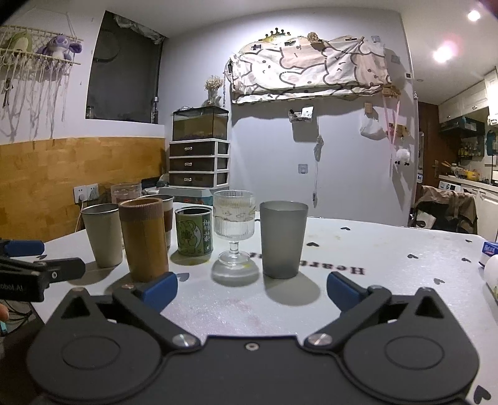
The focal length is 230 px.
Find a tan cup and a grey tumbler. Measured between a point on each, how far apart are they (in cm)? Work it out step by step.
Tan cup: at (140, 215), depth ≈ 29.5 cm
Grey tumbler: at (282, 218), depth ≈ 32.4 cm
Difference across the image ≈ 19.8 cm
Depth difference = 32.4 - 29.5 = 2.9 cm
Total distance = √(difference across the image² + depth difference²) = √(19.8² + 2.9²) = 20.0 cm
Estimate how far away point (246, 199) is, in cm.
37.2
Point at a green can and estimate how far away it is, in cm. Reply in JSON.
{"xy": [194, 230], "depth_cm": 41.2}
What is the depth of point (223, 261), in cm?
39.9
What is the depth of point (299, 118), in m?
1.196
